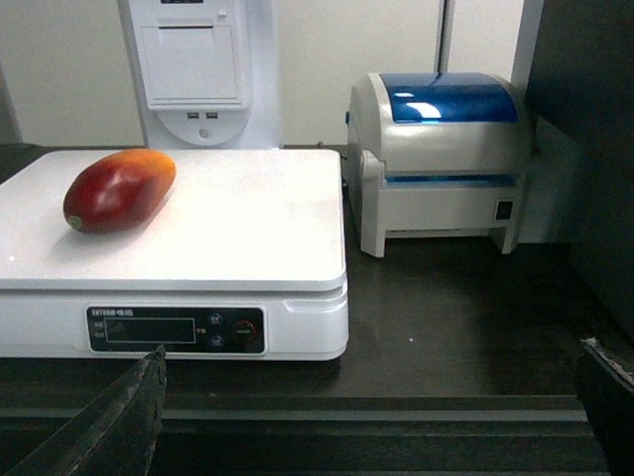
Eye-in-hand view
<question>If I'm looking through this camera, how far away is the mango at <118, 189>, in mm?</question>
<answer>390 millimeters.</answer>
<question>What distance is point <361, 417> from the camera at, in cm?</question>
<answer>38.1 centimeters.</answer>
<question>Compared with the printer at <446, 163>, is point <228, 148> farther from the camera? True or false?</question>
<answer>True.</answer>
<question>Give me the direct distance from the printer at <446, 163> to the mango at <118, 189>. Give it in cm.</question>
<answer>30.5 centimeters.</answer>
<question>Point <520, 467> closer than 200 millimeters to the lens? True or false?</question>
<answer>False.</answer>
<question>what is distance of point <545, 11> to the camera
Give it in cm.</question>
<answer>45.7 centimeters.</answer>
